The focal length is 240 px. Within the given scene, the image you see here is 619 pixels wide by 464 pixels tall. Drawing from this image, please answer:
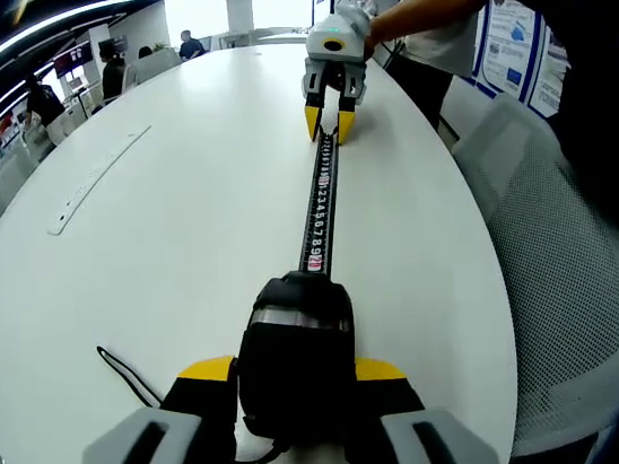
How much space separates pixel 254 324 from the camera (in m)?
0.080

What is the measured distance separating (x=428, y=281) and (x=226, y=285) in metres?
0.170

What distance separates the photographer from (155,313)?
156 millimetres

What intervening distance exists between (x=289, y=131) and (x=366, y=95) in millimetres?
279

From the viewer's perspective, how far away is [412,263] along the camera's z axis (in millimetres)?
198

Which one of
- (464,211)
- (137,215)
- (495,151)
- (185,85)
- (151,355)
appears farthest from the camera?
(185,85)

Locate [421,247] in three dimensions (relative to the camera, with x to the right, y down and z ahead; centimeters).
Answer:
(10.7, 1.4, 20.9)

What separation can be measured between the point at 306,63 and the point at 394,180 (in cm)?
21.4

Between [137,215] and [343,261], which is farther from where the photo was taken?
[137,215]

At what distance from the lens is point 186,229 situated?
0.212 meters

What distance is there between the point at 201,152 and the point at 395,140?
0.958 feet

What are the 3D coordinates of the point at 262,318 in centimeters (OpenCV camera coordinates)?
(-1.7, 3.1, 8.1)

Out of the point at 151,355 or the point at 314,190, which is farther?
the point at 314,190

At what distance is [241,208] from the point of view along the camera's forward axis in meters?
0.231

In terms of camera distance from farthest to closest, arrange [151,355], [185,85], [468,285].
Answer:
[185,85] → [468,285] → [151,355]

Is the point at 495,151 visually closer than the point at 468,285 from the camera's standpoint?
No

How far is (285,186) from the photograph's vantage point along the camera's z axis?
0.253 meters

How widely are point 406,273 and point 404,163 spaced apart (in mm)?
176

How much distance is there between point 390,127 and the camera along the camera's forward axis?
372 mm

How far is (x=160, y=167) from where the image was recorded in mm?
282

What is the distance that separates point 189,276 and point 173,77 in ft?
3.471

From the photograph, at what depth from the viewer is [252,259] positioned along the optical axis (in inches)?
7.63

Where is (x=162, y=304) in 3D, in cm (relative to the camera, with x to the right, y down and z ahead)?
(-12.1, 5.7, 16.2)
